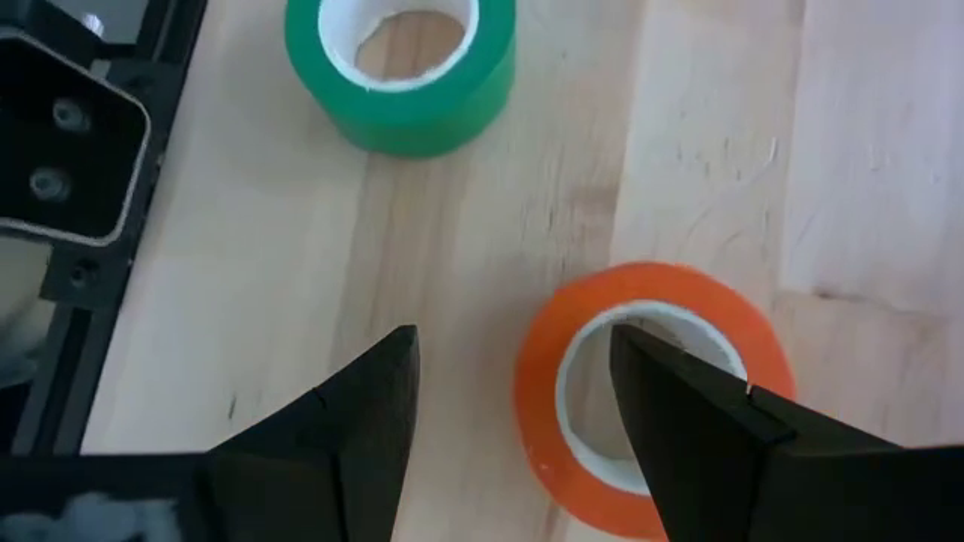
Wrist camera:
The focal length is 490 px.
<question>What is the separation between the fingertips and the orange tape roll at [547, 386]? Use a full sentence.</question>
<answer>The gap from the gripper tips to the orange tape roll at [547, 386] is around 1 cm.</answer>
